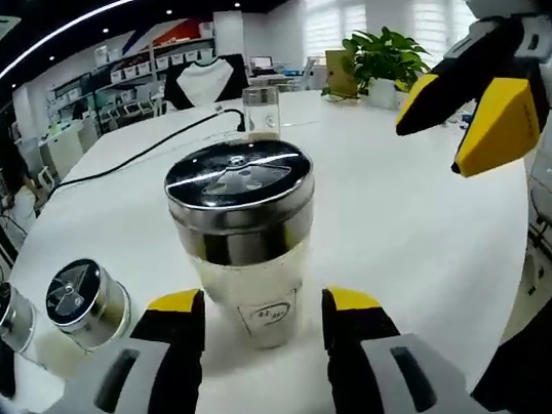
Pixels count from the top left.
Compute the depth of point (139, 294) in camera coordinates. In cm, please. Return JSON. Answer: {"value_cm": 15.4}
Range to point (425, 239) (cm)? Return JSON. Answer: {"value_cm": 19.2}
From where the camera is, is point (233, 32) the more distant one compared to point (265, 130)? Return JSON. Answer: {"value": true}
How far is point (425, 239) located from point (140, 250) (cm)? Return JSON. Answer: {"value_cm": 30.8}
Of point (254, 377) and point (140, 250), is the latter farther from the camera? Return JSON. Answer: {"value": true}
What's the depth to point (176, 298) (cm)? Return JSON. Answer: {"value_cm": 9.0}
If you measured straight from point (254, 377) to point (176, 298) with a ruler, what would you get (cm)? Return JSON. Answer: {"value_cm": 7.6}
